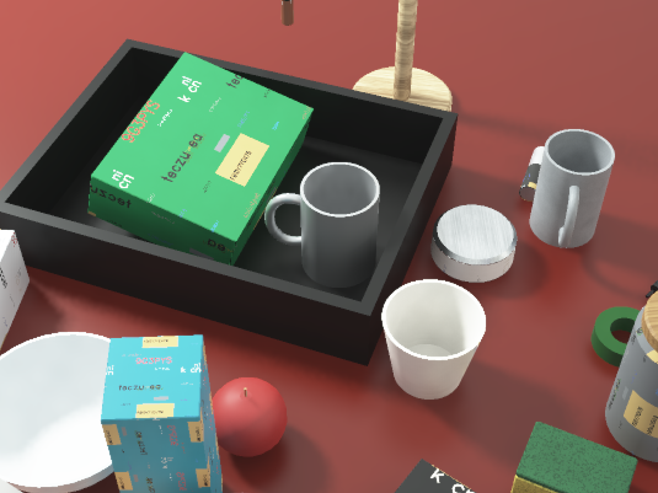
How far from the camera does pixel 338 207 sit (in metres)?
1.068

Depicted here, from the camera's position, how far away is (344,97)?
114.6 centimetres

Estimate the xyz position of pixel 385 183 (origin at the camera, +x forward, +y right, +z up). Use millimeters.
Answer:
(1153, 63, 69)

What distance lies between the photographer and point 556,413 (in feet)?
3.118

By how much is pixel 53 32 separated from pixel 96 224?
1.214 feet

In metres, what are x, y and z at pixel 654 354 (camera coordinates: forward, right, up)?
(0.832, 0.258, -0.086)

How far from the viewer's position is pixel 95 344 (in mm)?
936

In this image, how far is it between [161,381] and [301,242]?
1.144 ft

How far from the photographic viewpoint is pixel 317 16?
4.517ft

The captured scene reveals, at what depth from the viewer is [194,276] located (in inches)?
38.61

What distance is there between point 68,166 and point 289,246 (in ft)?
0.865

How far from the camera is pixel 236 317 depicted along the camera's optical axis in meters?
1.005

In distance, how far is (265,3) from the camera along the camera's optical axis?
4.587ft

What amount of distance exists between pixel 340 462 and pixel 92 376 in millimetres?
239

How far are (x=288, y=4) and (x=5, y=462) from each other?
1.913 feet

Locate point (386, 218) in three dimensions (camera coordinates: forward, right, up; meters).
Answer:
(1.116, 0.062, 0.030)

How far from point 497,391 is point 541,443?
0.301 ft

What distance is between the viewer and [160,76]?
4.010 feet
